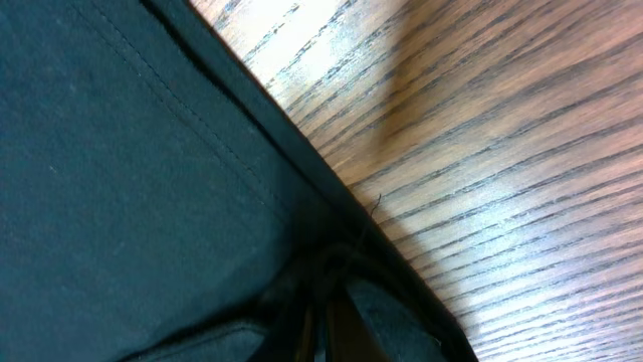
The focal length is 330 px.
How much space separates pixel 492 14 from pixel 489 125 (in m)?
0.028

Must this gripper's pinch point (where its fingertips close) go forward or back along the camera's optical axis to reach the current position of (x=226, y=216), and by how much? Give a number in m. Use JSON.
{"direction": "forward", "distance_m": 0.020}

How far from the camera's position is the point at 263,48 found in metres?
0.091

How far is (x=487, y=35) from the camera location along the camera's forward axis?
0.080m

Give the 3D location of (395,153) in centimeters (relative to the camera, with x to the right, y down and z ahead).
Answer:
(2.3, -0.8, 9.8)

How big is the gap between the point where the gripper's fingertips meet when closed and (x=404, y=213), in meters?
0.039

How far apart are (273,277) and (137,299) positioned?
6.9 cm

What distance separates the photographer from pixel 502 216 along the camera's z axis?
101 millimetres

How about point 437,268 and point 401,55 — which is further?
point 437,268

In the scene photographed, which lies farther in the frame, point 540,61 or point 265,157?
point 265,157

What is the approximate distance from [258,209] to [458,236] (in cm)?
6.7

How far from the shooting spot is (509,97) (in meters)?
0.085

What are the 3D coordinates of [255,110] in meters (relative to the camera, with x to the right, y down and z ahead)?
(-0.019, -0.021, 0.097)

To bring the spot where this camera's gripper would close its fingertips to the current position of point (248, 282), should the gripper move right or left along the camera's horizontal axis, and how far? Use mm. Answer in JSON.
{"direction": "left", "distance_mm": 27}

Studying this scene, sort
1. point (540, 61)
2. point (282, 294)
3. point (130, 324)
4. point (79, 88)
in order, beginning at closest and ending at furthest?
point (540, 61)
point (79, 88)
point (282, 294)
point (130, 324)

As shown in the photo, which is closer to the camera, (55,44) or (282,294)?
(55,44)

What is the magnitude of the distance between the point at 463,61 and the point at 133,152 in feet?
0.344

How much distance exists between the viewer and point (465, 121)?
90mm

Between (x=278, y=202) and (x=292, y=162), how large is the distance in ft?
0.052

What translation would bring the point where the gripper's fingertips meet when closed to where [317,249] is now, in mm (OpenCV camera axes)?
(0, -10, 19)

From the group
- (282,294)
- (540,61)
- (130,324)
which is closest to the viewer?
(540,61)

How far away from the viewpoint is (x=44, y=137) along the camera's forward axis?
110mm

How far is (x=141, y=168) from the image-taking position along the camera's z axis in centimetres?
11.1

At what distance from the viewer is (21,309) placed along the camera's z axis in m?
0.158

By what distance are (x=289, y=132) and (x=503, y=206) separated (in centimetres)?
6.9

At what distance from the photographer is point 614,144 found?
0.086m

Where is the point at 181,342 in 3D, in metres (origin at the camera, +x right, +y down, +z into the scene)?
(-0.065, 0.077, 0.153)
